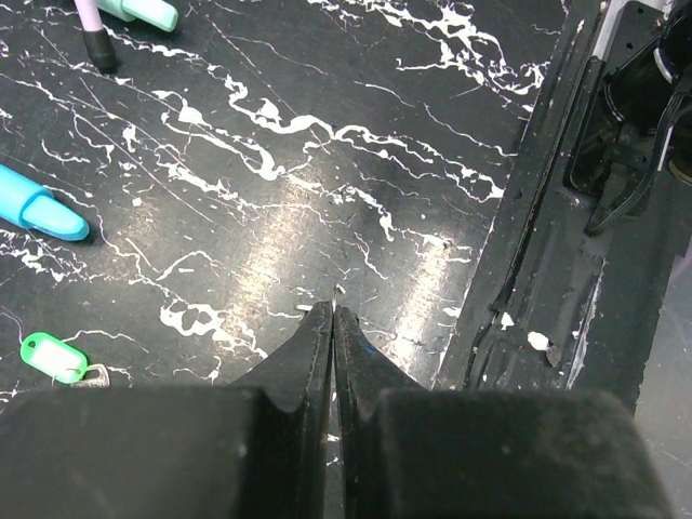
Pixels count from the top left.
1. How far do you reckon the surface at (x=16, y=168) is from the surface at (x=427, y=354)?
Approximately 0.34m.
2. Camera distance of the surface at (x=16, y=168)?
Approximately 0.31m.
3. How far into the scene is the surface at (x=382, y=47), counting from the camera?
Approximately 0.36m.
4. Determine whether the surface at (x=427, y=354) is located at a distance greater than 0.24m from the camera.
Yes.
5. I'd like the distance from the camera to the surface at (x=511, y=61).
Approximately 0.37m.
